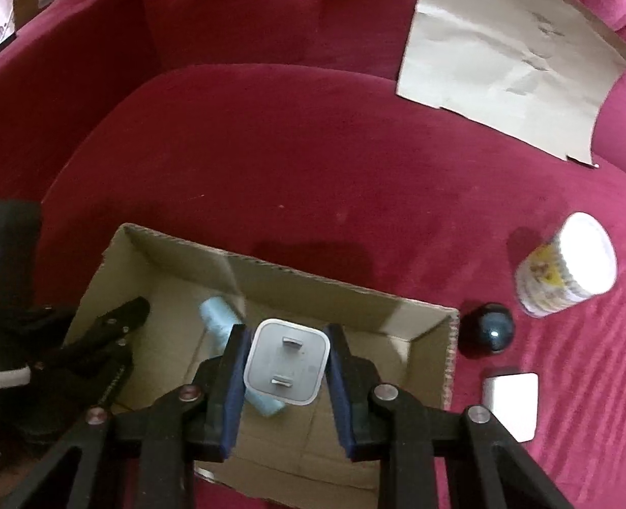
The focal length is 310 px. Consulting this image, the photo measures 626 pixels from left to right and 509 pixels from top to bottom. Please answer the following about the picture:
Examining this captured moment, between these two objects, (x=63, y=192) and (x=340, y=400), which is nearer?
(x=340, y=400)

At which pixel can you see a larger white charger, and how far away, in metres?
(511,400), 0.168 metres

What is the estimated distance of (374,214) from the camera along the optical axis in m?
0.256

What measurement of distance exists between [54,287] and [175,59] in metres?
0.391

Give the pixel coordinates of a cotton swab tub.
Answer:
[565, 264]

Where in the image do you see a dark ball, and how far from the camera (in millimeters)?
[494,327], 178 millimeters

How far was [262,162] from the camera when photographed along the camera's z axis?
282 millimetres

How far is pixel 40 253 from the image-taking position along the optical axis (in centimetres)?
23.3

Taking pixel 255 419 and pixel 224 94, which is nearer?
pixel 255 419

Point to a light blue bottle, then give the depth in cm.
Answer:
(219, 315), 19.3 cm

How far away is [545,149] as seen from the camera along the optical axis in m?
0.298

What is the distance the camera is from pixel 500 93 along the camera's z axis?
11.93 inches

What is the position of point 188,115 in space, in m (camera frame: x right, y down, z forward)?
(-0.144, -0.165, 0.321)

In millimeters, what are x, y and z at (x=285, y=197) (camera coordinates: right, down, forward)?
(-23, -49, 264)

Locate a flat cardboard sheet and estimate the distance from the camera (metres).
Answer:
(511, 36), 0.251 metres

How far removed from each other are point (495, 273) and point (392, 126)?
0.180 meters

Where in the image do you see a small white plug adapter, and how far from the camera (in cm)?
(287, 363), 9.6 cm

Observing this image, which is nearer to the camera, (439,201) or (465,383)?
(465,383)

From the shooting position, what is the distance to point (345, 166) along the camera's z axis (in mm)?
279

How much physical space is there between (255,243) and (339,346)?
0.523 feet

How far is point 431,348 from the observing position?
0.169 m

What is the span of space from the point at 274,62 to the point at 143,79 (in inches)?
8.42

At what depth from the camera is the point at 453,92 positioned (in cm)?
31.3
